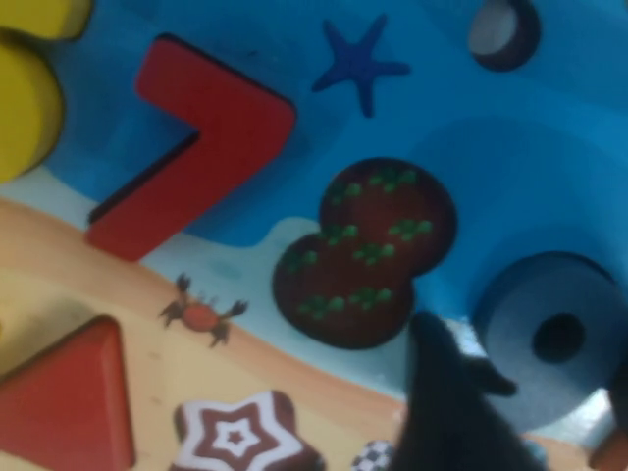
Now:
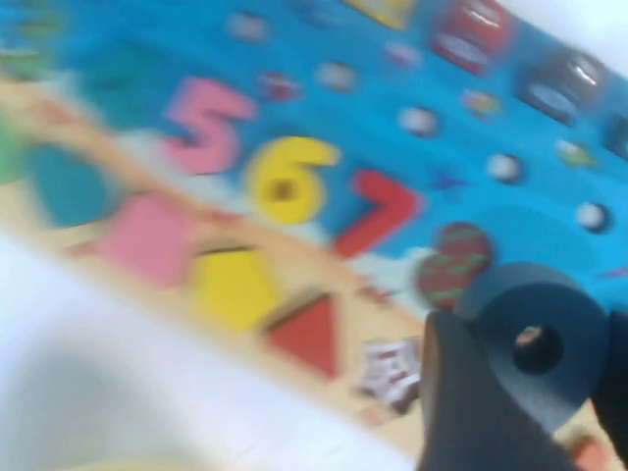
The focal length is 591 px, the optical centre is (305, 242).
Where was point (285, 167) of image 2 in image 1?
out of view
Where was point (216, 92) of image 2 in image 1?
out of view
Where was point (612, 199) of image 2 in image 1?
out of view
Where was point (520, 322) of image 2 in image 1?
moved
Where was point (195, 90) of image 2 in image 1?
out of view
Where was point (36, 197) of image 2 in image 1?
out of view
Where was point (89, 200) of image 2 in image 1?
out of view
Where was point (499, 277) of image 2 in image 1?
moved
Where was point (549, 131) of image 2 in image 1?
out of view
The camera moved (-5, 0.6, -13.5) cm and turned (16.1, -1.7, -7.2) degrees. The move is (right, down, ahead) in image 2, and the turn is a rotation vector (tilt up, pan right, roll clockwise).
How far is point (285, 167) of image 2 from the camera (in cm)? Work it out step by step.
Same point in image 1: out of view, so can't triangulate
Depth by eye ≈ 24.9 cm
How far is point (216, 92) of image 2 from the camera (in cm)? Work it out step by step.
Same point in image 1: out of view, so can't triangulate
Depth by eye ≈ 24.9 cm
